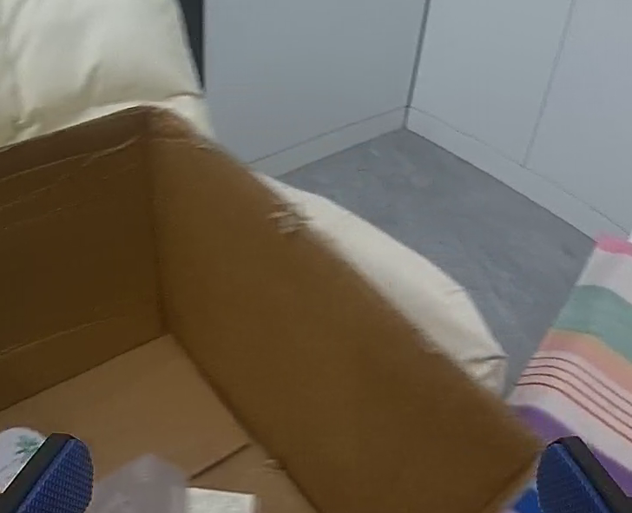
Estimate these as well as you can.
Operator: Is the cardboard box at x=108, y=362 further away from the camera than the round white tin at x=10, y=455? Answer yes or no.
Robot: yes
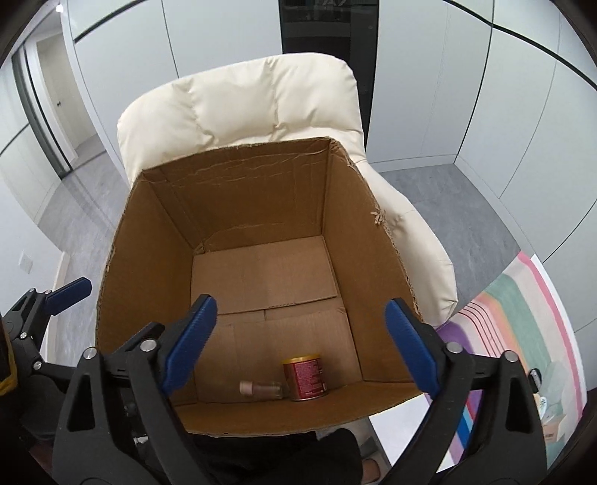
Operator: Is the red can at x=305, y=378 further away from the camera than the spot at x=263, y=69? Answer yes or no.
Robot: no
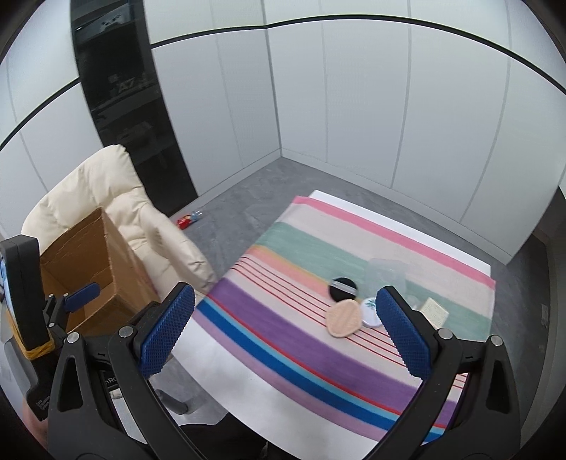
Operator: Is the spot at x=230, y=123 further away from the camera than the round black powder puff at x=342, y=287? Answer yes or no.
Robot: yes
